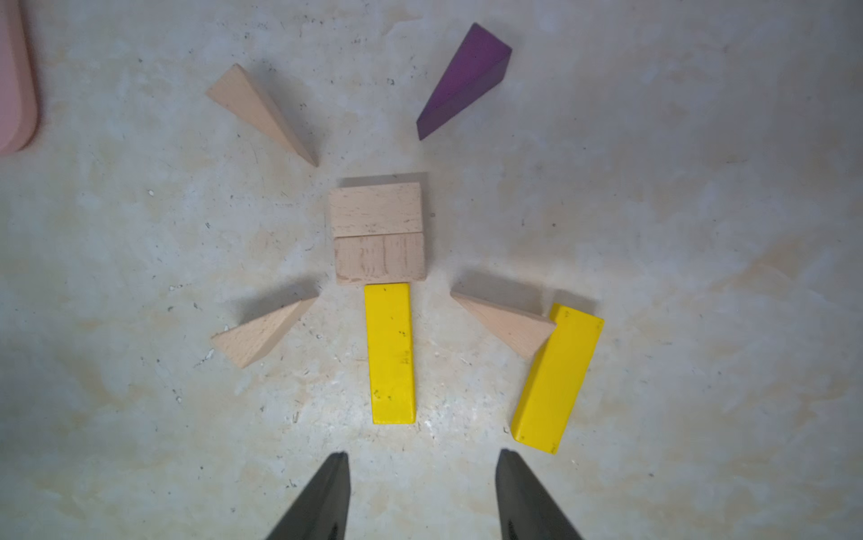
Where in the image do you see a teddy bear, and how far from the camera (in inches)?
not in frame
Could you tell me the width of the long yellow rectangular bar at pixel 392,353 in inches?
1.2 in
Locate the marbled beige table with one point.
140,444
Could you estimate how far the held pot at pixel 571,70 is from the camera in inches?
no held pot in view
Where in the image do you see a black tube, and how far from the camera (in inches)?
no black tube in this image
